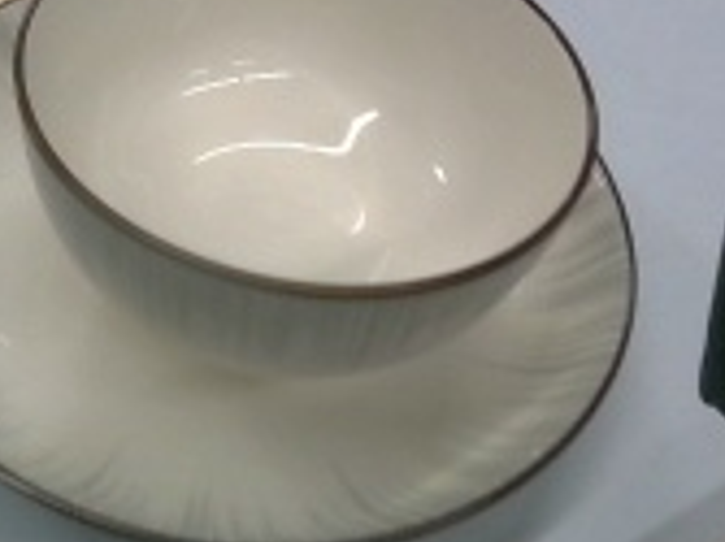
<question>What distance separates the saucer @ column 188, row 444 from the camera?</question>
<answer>~0.210 m</answer>
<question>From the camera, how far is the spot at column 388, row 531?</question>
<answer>~0.176 m</answer>
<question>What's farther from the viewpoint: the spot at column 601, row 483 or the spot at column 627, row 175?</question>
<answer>The spot at column 627, row 175</answer>
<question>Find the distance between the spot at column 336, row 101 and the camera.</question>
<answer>~0.236 m</answer>
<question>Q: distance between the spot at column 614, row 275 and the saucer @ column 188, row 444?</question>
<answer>~0.103 m</answer>
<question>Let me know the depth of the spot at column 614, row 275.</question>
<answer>~0.228 m</answer>
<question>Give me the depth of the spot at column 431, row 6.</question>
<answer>~0.223 m</answer>
